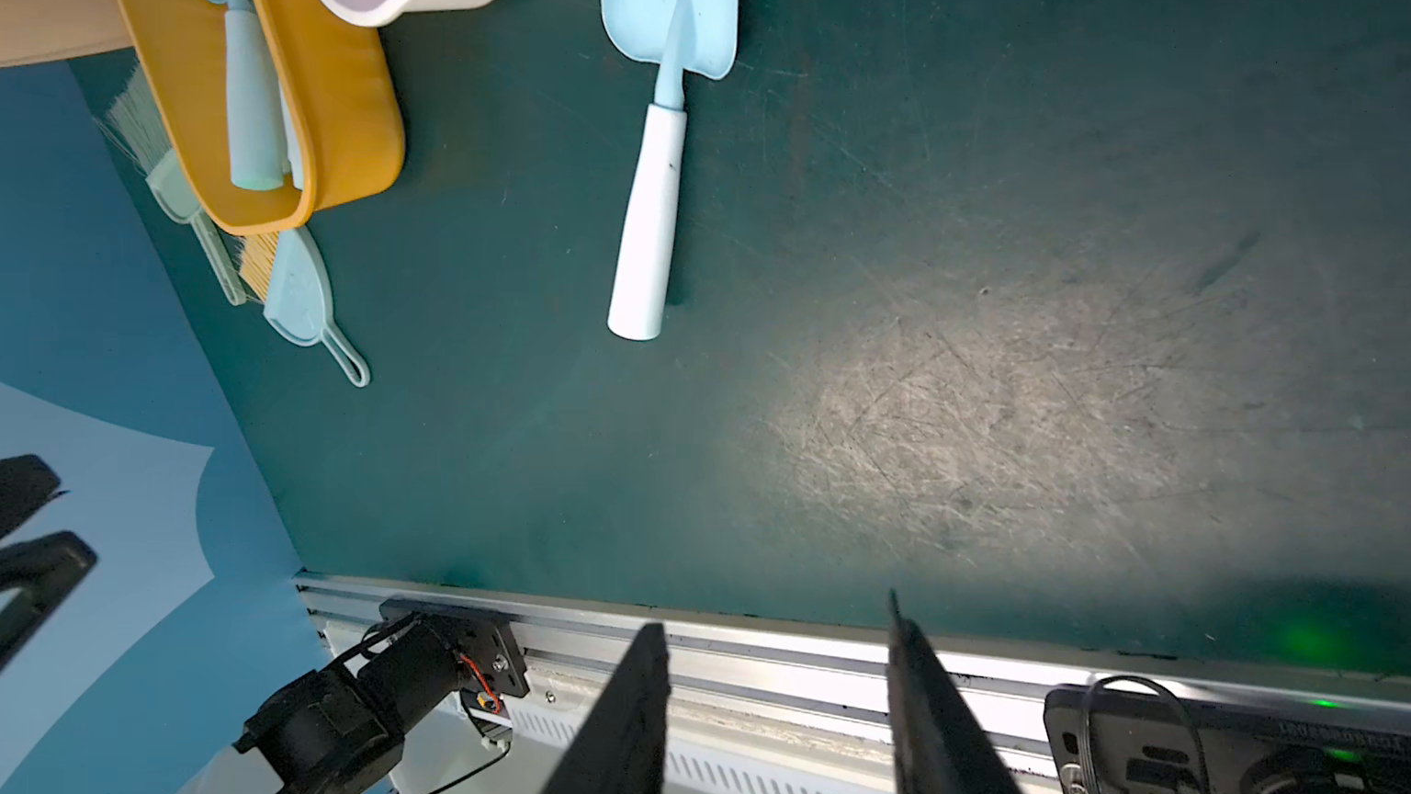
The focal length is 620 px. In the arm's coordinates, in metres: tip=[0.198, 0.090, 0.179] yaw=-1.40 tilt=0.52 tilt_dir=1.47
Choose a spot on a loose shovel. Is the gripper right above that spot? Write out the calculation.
Loose shovel: pixel (671, 37)
Spot straight below the gripper: (986, 329)
Error right in the picture ~ -0.137 m
Error up in the picture ~ 0.101 m
Picture right, in the arm's axes = (cos(yaw), sin(yaw)) = (cos(-1.40), sin(-1.40)) = (0.170, -0.985)
Picture up, in the arm's axes = (-sin(yaw), cos(yaw)) = (0.985, 0.170)
Move = error right * picture right + error up * picture up = -0.137 * (0.170, -0.985) + 0.101 * (0.985, 0.170) = (0.076, 0.152) m
New position = tip + move = (0.198, 0.090) + (0.076, 0.152) = (0.274, 0.242) m
Length of the move = sqrt(0.076**2 + 0.152**2) = 0.170 m
Lined up (within 0.02 m)? 0.170 >= 0.02, so no
